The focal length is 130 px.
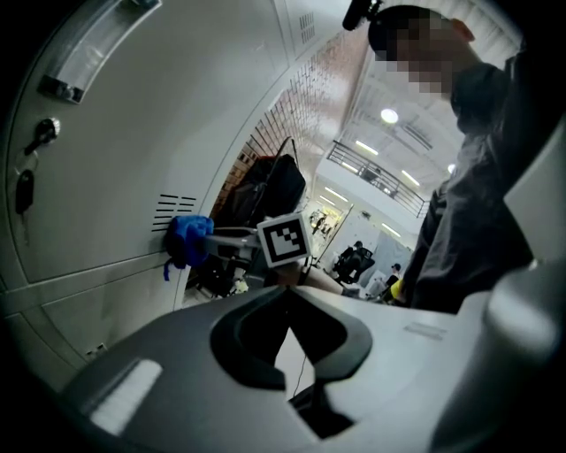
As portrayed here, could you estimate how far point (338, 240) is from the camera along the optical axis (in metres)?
3.149

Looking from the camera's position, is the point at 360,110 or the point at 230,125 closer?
the point at 230,125

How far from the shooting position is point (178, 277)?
9.79 inches

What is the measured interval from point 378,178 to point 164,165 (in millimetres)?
4575

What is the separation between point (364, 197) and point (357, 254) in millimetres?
1719

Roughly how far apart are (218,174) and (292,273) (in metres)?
0.218

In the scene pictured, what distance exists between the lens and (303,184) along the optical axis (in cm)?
106.6

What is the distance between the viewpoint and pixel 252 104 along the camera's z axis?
7.20 inches

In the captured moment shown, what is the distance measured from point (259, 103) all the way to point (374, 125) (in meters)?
4.712

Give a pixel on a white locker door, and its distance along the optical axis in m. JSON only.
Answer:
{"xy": [176, 133], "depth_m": 0.112}

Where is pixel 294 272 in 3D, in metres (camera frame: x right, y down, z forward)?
(0.018, 0.077, 0.209)

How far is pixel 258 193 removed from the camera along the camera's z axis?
2.476 feet

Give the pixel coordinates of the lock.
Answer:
(43, 133)

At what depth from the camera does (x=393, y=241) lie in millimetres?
3125

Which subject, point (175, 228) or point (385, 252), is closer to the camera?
point (175, 228)

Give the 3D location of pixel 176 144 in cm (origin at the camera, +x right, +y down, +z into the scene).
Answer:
(-13.0, -9.9, 12.1)

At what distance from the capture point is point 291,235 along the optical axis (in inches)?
7.08

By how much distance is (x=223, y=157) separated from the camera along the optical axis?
8.20 inches

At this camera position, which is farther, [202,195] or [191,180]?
[202,195]
